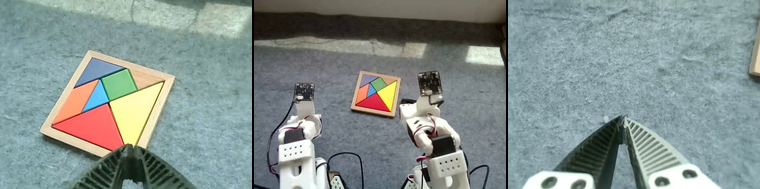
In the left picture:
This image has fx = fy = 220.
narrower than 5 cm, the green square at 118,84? Yep.
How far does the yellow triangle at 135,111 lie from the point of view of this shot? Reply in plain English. Roughly 25.0 cm.
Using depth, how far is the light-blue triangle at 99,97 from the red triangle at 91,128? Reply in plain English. Best guess: 3.9 cm.
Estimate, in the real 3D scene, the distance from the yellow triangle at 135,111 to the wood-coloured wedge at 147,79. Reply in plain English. 4.5 cm or so.
